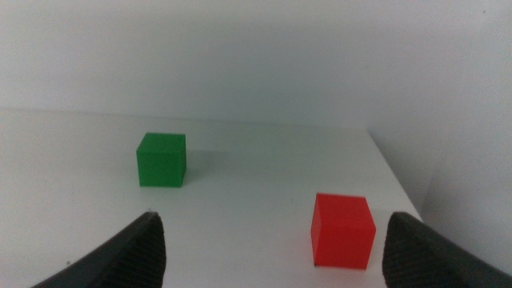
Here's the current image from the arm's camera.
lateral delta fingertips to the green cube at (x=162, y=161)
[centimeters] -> 12.2 centimeters left, approximately.
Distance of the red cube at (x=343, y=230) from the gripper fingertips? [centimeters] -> 23.1 centimeters away.
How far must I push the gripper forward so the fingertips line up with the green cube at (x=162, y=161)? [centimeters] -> Estimated 30.2 centimeters.
